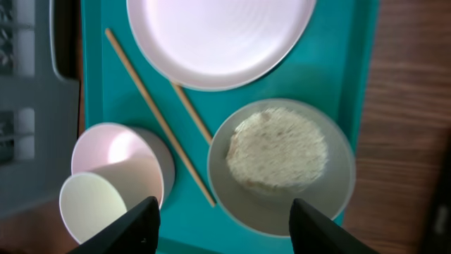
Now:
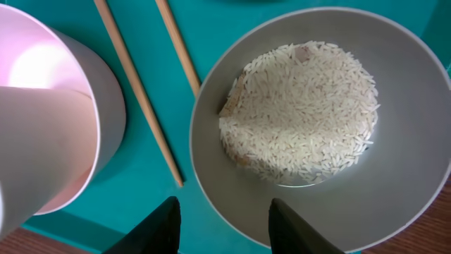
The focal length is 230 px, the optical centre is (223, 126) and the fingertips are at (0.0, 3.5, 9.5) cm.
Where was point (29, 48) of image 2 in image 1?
[114, 140]
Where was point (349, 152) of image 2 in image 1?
[315, 168]
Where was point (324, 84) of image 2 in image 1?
[282, 131]
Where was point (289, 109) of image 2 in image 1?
[266, 149]
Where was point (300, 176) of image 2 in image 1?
[287, 189]
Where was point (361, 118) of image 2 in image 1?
[314, 147]
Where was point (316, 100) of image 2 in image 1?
[280, 141]
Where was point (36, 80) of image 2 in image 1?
[121, 156]
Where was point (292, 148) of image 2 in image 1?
[275, 172]
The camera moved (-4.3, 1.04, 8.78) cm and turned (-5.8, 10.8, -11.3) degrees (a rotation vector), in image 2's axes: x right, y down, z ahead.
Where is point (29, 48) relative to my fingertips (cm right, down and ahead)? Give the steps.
Same point in image 1: (114, 140)
Lens distortion: small
Corrected for the turn = (114, 140) rotated by (5.8, -10.8, 11.3) degrees = (56, 88)
Shift in y = 88 − 48 = 40 px
Pixels from centre = 88 − 126 = -38 px
Depth = (focal length × move down − pixels from centre × move ahead) / shift = (230 × 1.04 − (-38) × 8.78) / 40 = (239.2 − (-333.64)) / 40 = 572.84 / 40 = 14.3 cm
Right of the camera = (x − centre x) × depth / focal length = (29 − 223) × 14.3 / 230 = -12.1 cm
Down from the camera = (y − centre y) × depth / focal length = (48 − 126) × 14.3 / 230 = -4.8 cm
Offset = (right, down, depth) − fingertips = (-12.1, -4.8, 14.3) − (0.0, 3.5, 9.5) = (-12.1, -8.3, 4.8) cm
Between the fingers? no
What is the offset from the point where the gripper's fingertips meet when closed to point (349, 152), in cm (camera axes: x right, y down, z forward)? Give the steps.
Same point in image 1: (315, 168)
Lens distortion: small
Corrected for the turn = (315, 168) rotated by (5.8, -10.8, 11.3) degrees = (260, 155)
Shift in x = 260 − 349 = -89 px
Pixels from centre = 260 − 223 = 37 px
Depth = (focal length × move right − pixels from centre × move ahead) / shift = (230 × (-4.3) − 37 × 8.78) / (-89) = (-989 − 324.86) / (-89) = -1313.86 / (-89) = 14.8 cm
Right of the camera ≈ 8.3 cm
Down from the camera ≈ 1.7 cm
Offset = (right, down, depth) − fingertips = (8.3, 1.7, 14.8) − (0.0, 3.5, 9.5) = (8.3, -1.8, 5.3) cm
Between the fingers? no
